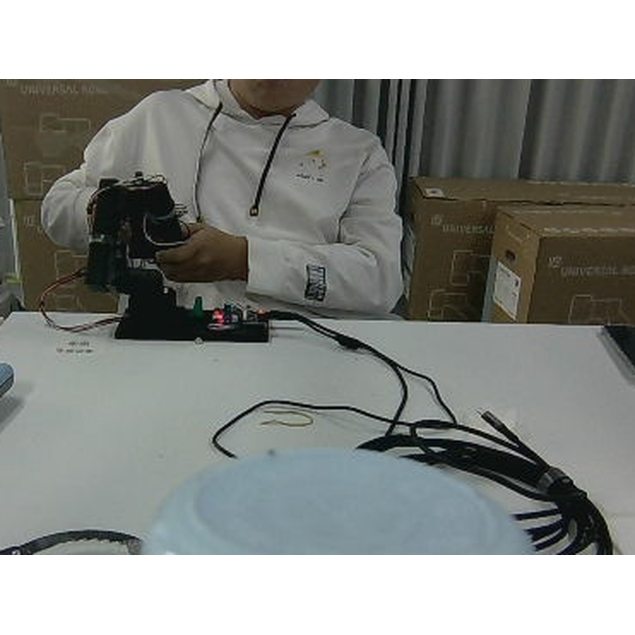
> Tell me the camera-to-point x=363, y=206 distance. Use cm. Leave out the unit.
140
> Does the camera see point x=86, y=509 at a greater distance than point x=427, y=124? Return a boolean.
false
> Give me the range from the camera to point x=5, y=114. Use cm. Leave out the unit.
260
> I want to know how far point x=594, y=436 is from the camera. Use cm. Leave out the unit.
83
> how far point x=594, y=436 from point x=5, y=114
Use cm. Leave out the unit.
235
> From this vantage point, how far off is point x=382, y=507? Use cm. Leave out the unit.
12
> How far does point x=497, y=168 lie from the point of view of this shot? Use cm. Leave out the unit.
330
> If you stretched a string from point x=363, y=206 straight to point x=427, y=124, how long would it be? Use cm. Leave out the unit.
193
